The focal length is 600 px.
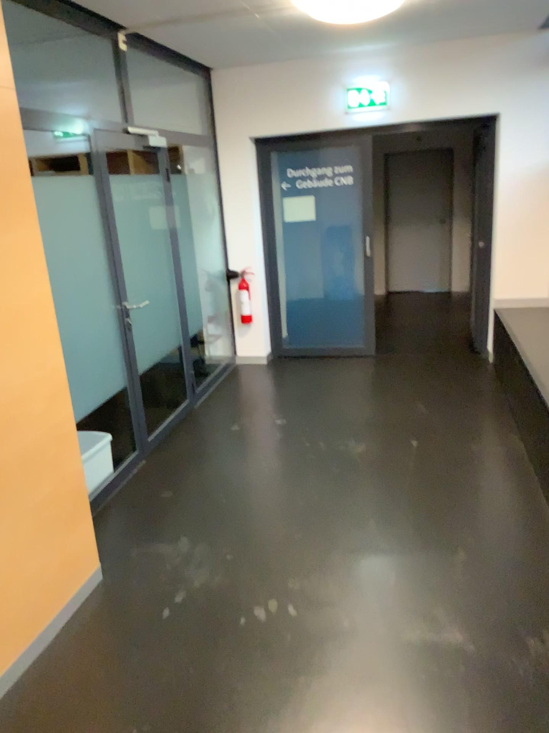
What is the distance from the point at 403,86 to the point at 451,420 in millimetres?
2588

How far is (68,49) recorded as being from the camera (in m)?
3.61

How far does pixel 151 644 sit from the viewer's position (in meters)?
2.29

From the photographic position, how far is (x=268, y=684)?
2.06 meters

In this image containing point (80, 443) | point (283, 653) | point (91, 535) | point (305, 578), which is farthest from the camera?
point (80, 443)

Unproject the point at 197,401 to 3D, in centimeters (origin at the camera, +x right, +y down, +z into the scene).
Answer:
(-63, 35, 498)

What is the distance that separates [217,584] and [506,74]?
159 inches

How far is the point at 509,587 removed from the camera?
2.50 metres

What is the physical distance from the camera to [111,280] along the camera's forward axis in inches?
141

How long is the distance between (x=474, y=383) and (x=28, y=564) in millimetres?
3679

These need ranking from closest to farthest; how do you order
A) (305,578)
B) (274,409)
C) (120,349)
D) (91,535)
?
(305,578) < (91,535) < (120,349) < (274,409)

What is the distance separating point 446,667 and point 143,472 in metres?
2.23

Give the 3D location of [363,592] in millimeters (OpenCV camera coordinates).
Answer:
(372, 969, 2504)

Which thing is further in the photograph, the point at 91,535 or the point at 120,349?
the point at 120,349

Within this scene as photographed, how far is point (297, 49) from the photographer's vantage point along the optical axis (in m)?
4.49

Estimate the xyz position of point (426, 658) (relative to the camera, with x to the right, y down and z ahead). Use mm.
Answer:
(539, 1057, 2133)

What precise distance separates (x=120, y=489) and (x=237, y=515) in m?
0.79

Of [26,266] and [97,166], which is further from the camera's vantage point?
[97,166]

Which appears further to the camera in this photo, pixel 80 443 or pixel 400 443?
pixel 400 443

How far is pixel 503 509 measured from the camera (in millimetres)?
3055

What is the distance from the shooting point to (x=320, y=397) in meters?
4.81

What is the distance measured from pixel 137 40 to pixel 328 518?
10.8 ft

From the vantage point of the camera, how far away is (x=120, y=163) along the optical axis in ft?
12.0
